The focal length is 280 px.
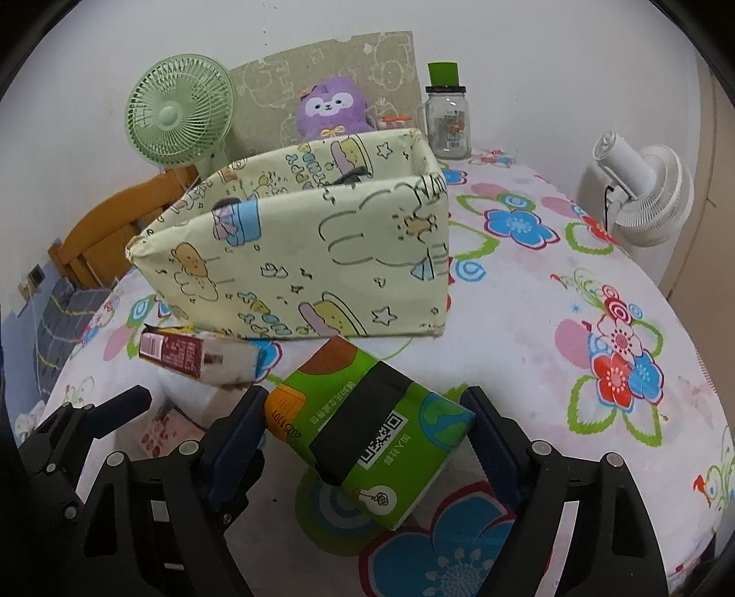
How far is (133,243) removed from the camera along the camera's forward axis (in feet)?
0.437

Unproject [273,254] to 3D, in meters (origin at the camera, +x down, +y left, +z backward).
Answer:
(-0.030, 0.045, -0.131)

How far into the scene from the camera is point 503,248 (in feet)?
0.732

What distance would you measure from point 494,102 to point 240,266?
0.641 meters

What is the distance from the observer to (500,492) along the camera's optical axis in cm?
6.8

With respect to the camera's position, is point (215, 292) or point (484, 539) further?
point (215, 292)

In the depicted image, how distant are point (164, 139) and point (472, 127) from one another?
61.1 cm

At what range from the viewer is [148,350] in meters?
0.138

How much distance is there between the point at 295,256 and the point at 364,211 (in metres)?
0.041

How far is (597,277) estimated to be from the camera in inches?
7.07

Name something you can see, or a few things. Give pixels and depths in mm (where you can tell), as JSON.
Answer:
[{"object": "green tissue pack", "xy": [368, 432], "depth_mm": 93}, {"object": "green-lidded glass jar", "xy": [448, 120]}, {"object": "cream cartoon-print fabric bin", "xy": [299, 257], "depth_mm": 131}, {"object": "white fan", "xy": [643, 193]}, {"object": "dark red tissue pack", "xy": [184, 356], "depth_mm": 126}]

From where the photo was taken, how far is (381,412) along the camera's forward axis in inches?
3.87

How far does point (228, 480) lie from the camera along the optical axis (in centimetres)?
6.8

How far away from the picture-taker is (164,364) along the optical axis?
132 millimetres

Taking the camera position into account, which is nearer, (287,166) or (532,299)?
(532,299)

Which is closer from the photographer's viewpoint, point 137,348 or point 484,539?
point 484,539

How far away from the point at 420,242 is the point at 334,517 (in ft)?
0.432

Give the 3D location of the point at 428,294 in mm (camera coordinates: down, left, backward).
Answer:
(-11, -32, -142)
